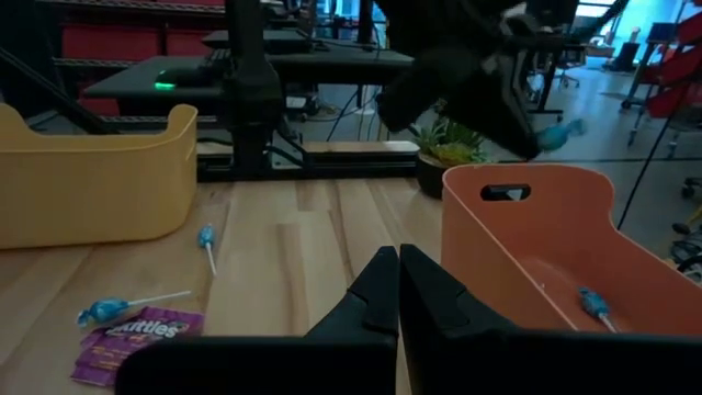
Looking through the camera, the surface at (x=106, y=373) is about 10.1 inches away.
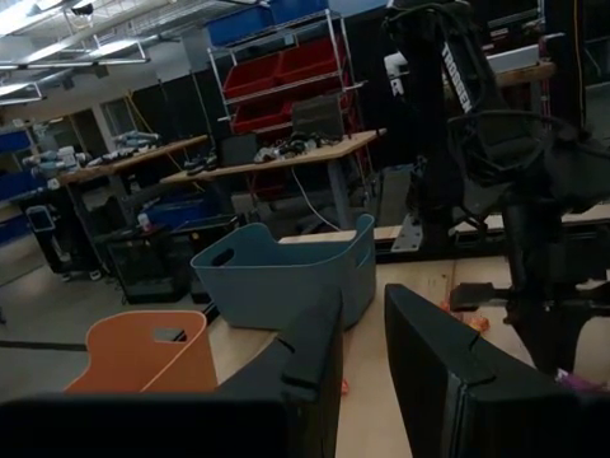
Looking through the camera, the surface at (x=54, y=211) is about 142.7 inches away.
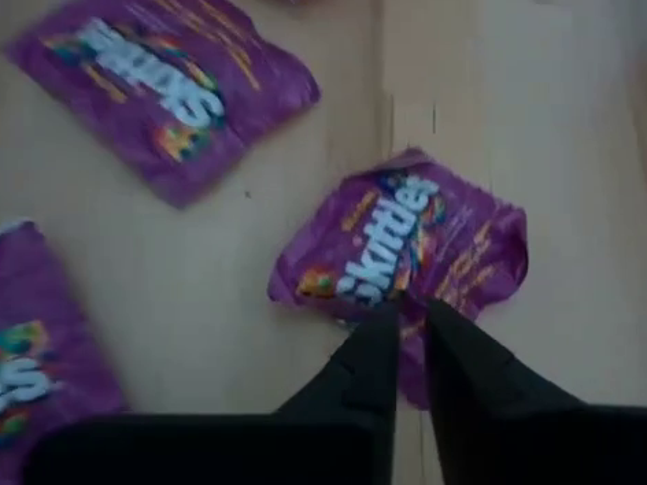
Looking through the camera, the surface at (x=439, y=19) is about 7.2 inches away.
